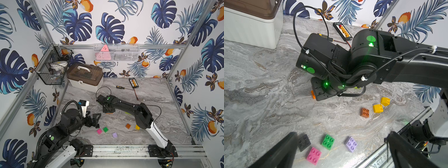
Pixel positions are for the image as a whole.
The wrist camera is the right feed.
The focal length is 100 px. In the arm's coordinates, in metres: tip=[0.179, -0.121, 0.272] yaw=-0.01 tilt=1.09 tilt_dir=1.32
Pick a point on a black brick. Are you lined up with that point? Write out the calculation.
Black brick: pixel (304, 142)
Where the gripper would land if it went straight down: (309, 145)
Error right in the image ≈ -0.015 m
Error up in the image ≈ 0.006 m
Image right, in the arm's axes = (cos(yaw), sin(yaw)) = (cos(-0.01), sin(-0.01)) = (1.000, -0.010)
Image up, in the arm's axes = (-sin(yaw), cos(yaw)) = (0.010, 1.000)
Move = error right * image right + error up * image up = -0.015 * (1.000, -0.010) + 0.006 * (0.010, 1.000) = (-0.015, 0.006) m
Target = tip + move = (0.179, -0.121) + (-0.015, 0.006) = (0.164, -0.115) m
Distance to move = sqrt((-0.015)^2 + 0.006^2) = 0.016 m
Lined up (within 0.02 m)? 0.016 < 0.02, so yes
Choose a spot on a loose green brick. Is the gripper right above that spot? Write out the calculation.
Loose green brick: pixel (328, 141)
Where the gripper would land if it went straight down: (309, 145)
Error right in the image ≈ 0.057 m
Error up in the image ≈ 0.010 m
Image right, in the arm's axes = (cos(yaw), sin(yaw)) = (cos(-0.01), sin(-0.01)) = (1.000, -0.010)
Image up, in the arm's axes = (-sin(yaw), cos(yaw)) = (0.010, 1.000)
Move = error right * image right + error up * image up = 0.057 * (1.000, -0.010) + 0.010 * (0.010, 1.000) = (0.057, 0.009) m
Target = tip + move = (0.179, -0.121) + (0.057, 0.009) = (0.236, -0.112) m
Distance to move = sqrt(0.057^2 + 0.009^2) = 0.058 m
Lined up (within 0.02 m)? 0.058 >= 0.02, so no
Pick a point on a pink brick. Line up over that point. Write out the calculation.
Pink brick: pixel (313, 155)
Where the gripper would land if it went straight down: (309, 145)
Error right in the image ≈ 0.017 m
Error up in the image ≈ -0.025 m
Image right, in the arm's axes = (cos(yaw), sin(yaw)) = (cos(-0.01), sin(-0.01)) = (1.000, -0.010)
Image up, in the arm's axes = (-sin(yaw), cos(yaw)) = (0.010, 1.000)
Move = error right * image right + error up * image up = 0.017 * (1.000, -0.010) + (-0.025) * (0.010, 1.000) = (0.017, -0.025) m
Target = tip + move = (0.179, -0.121) + (0.017, -0.025) = (0.196, -0.146) m
Distance to move = sqrt(0.017^2 + (-0.025)^2) = 0.030 m
Lined up already (within 0.02 m)? 0.030 >= 0.02, so no
